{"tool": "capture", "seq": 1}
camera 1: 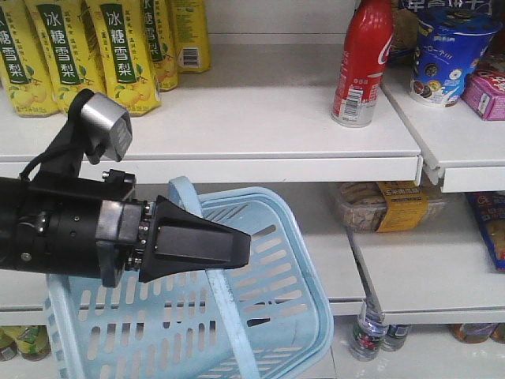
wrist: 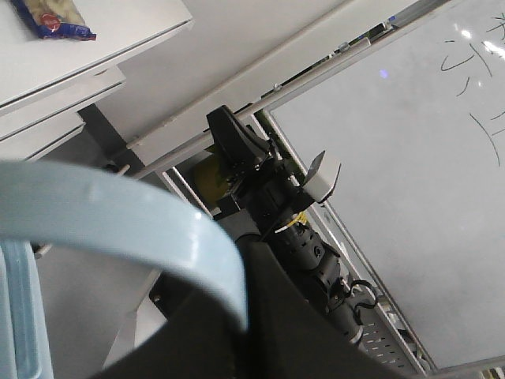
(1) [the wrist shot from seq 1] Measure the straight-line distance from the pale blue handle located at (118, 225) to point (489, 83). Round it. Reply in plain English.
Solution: Measured in 3D, the distance from the pale blue handle located at (118, 225) to point (489, 83) is 1.13 m.
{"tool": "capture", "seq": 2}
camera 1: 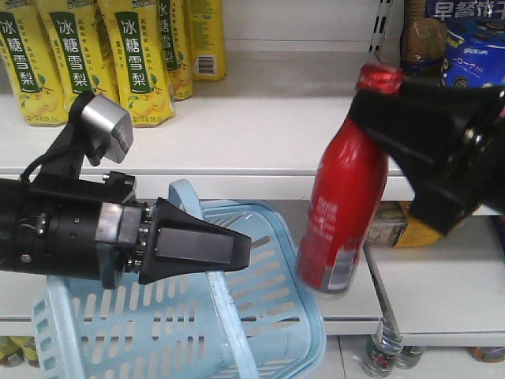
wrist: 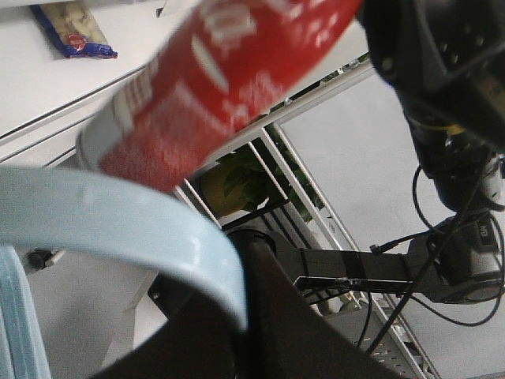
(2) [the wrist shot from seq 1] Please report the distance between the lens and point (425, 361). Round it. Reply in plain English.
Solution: The distance between the lens and point (425, 361) is 1.45 m.
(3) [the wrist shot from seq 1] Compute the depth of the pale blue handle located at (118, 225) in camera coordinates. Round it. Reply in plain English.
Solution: Judging by eye, the pale blue handle located at (118, 225) is 0.07 m from the camera.
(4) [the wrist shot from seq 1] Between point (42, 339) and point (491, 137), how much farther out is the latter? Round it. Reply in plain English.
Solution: Point (491, 137) is more remote from the camera than point (42, 339) by 0.76 m.
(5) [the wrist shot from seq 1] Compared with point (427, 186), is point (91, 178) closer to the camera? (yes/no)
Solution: yes
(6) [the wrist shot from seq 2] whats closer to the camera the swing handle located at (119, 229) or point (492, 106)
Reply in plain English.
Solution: Of the swing handle located at (119, 229) and point (492, 106), the camera is closer to the swing handle located at (119, 229).
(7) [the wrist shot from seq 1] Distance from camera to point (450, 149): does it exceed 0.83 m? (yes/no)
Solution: yes
